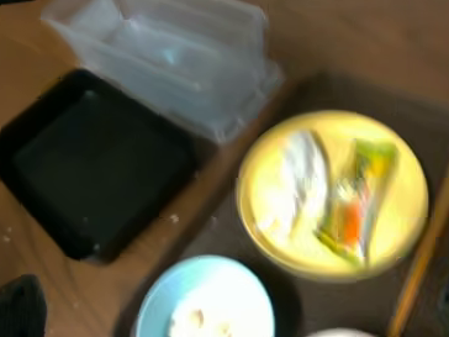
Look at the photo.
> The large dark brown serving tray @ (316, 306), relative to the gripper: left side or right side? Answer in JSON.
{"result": "right"}
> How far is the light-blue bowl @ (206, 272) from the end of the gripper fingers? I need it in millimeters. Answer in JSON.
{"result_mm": 291}
